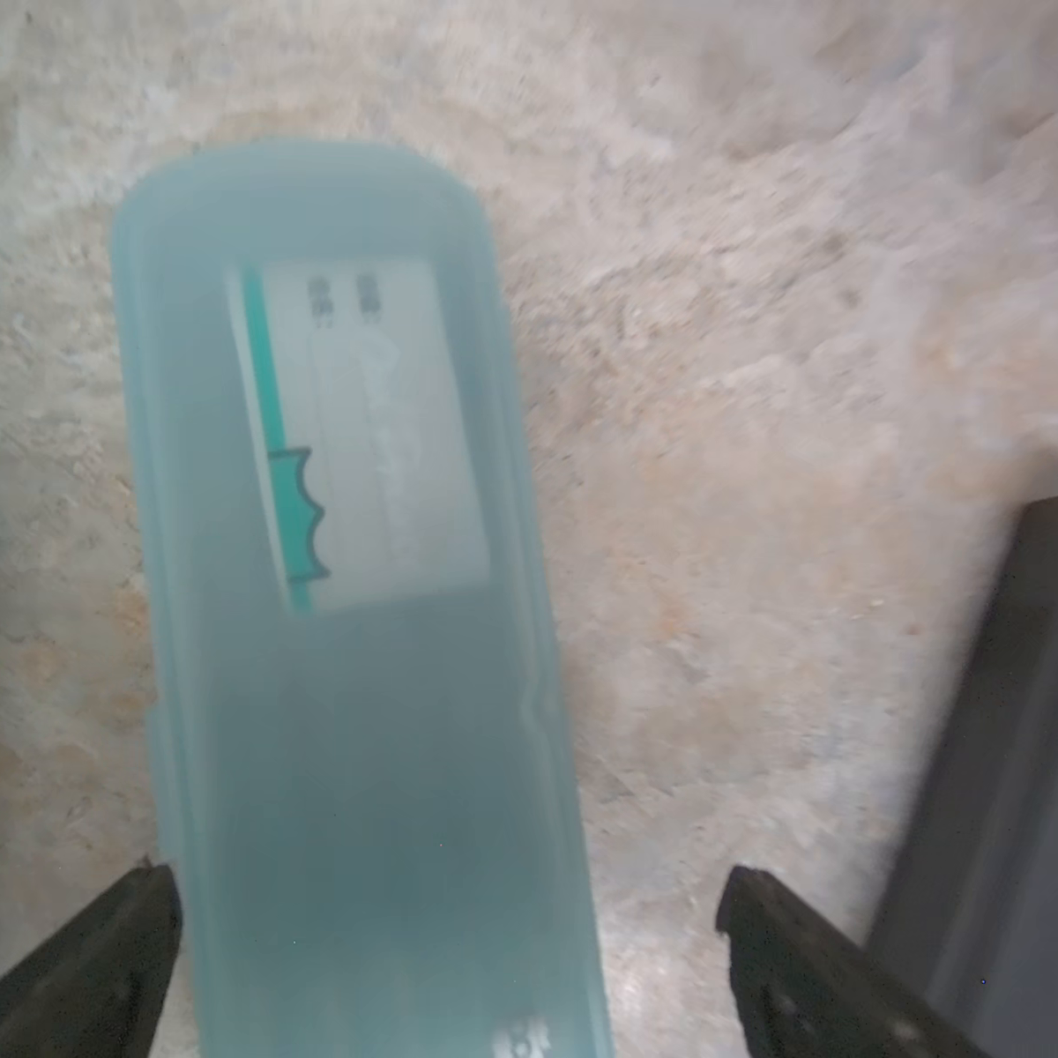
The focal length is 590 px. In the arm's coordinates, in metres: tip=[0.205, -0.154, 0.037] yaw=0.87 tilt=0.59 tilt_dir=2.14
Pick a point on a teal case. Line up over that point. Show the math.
Teal case: pixel (354, 534)
Going straight down, the gripper lands at: (441, 855)
Offset right in the picture: about -0.016 m
Offset up in the picture: about 0.055 m
Picture right, in the arm's axes = (cos(yaw), sin(yaw)) = (cos(0.87), sin(0.87)) = (0.645, 0.764)
Picture up, in the arm's axes = (-sin(yaw), cos(yaw)) = (-0.764, 0.645)
Move = offset right * picture right + offset up * picture up = -0.016 * (0.645, 0.764) + 0.055 * (-0.764, 0.645) = (-0.052, 0.023) m
Goal = tip + move = (0.205, -0.154) + (-0.052, 0.023) = (0.153, -0.131) m
Distance to move = sqrt((-0.052)^2 + 0.023^2) = 0.057 m
Lined up before moving (within 0.02 m)? 0.057 >= 0.02, so no
